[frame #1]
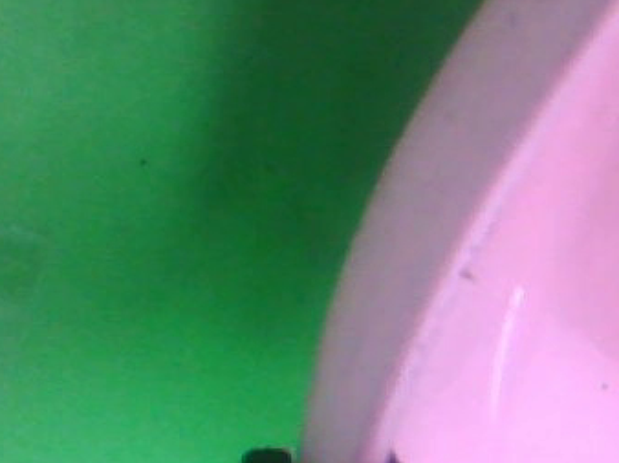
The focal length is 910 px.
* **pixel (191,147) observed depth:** 16 cm.
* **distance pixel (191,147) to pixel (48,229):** 3 cm.
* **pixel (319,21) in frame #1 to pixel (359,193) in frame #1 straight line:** 3 cm.
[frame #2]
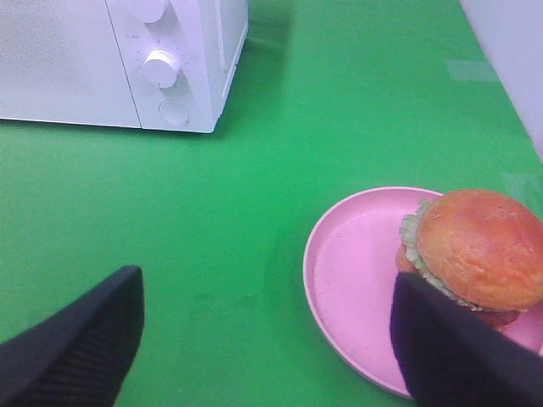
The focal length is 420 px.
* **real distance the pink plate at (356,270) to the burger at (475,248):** 13 cm.
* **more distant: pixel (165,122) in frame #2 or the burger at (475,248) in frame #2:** Pixel (165,122) in frame #2.
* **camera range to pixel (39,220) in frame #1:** 15 cm.
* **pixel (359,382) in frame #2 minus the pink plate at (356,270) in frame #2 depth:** -6 cm.
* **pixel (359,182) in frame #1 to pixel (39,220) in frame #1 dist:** 6 cm.
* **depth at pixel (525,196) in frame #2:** 48 cm.
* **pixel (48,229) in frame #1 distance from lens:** 16 cm.
